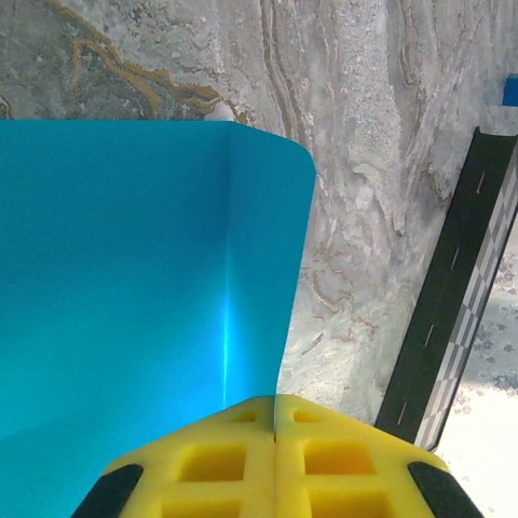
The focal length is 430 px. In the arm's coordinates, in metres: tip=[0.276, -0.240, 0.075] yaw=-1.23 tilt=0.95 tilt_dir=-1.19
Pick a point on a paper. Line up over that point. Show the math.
Paper: at (110, 281)
Spot straight below the gripper: (109, 330)
Gap right in the picture ≈ 0.003 m
Gap up in the picture ≈ 0.015 m
Picture right, in the arm's axes = (cos(yaw), sin(yaw)) = (cos(-1.23), sin(-1.23)) = (0.334, -0.942)
Picture up, in the arm's axes = (-sin(yaw), cos(yaw)) = (0.942, 0.334)
Move = gap right · picture right + gap up · picture up = 0.003 · (0.334, -0.942) + 0.015 · (0.942, 0.334) = (0.015, 0.002) m
New position = tip + move = (0.276, -0.240) + (0.015, 0.002) = (0.291, -0.238) m
Distance to move = √(0.015² + 0.002²) = 0.015 m
Lined up before the move (within 0.02 m)? 0.015 < 0.02, so yes
